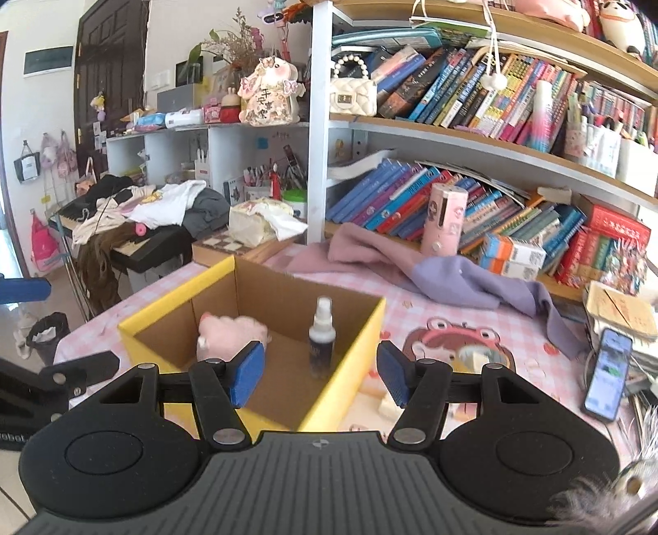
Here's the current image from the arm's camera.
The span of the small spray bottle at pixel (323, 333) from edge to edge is 3.1 centimeters.
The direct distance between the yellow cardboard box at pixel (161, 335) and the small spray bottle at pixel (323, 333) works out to 20.2 centimeters.
